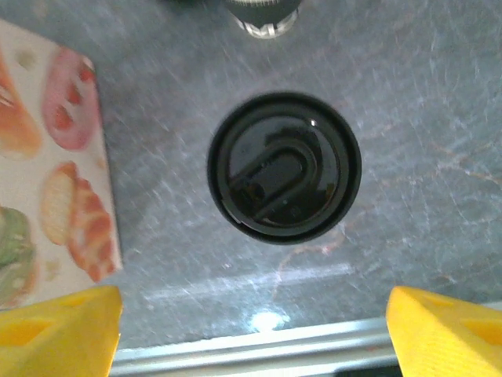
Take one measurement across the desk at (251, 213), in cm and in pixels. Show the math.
True size ≈ 28.3 cm
Opposite edges: (251, 38), (251, 331)
Size in the image = 331 − 38 = 293 px
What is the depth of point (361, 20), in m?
0.263
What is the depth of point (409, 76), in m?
0.264
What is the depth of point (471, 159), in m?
0.266
